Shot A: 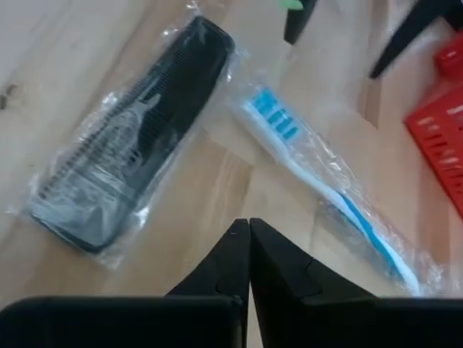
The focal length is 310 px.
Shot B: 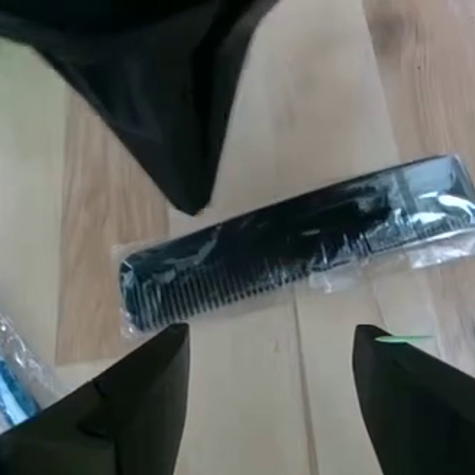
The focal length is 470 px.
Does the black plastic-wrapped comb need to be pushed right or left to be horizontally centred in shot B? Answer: left
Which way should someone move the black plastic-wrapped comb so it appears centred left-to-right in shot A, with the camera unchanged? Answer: right
